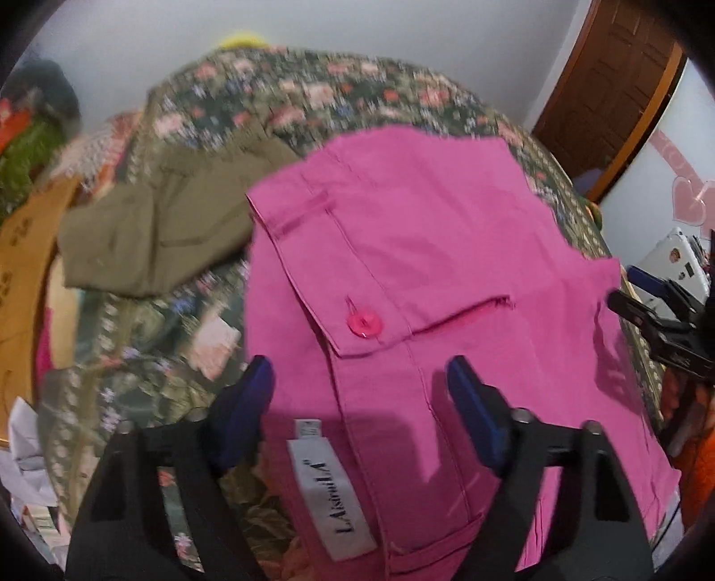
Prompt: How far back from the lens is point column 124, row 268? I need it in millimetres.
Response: 206 mm

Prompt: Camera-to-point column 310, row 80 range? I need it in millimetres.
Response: 378 mm

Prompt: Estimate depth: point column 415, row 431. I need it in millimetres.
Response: 107 mm

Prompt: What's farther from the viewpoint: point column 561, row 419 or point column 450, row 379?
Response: Point column 561, row 419

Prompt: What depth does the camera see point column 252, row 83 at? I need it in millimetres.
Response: 341 mm

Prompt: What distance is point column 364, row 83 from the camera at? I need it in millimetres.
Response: 409 mm

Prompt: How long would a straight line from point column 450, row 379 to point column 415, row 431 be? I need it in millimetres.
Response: 28 mm

